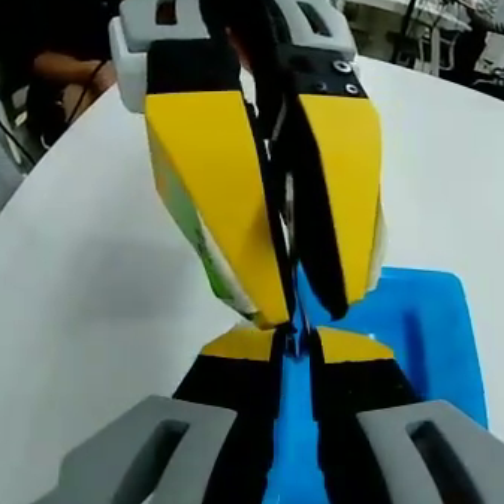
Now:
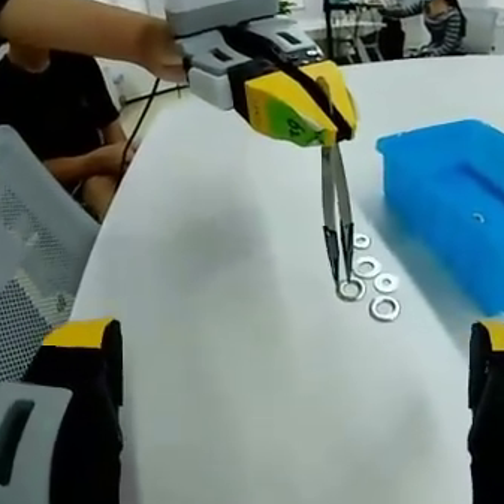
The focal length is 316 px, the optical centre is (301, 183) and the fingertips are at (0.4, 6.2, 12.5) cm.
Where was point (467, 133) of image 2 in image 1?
[433, 283]
